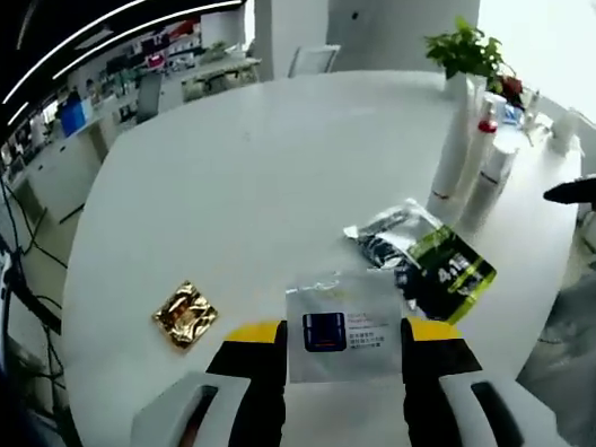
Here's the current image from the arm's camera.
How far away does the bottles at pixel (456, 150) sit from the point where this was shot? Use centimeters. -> It's about 21.1 centimeters away.
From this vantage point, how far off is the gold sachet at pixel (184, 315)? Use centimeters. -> It's about 21.8 centimeters away.
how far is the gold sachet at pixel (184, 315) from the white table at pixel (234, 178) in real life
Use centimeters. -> That's roughly 23.3 centimeters.
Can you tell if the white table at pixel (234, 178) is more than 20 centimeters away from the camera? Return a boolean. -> True
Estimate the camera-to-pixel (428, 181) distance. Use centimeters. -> Depth: 33.5 centimeters.
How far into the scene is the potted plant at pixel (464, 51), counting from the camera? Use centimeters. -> I'd estimate 57.7 centimeters.
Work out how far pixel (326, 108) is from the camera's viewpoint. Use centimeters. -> Close to 59.1 centimeters.
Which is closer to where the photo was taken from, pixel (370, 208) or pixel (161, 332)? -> Closer: pixel (161, 332)
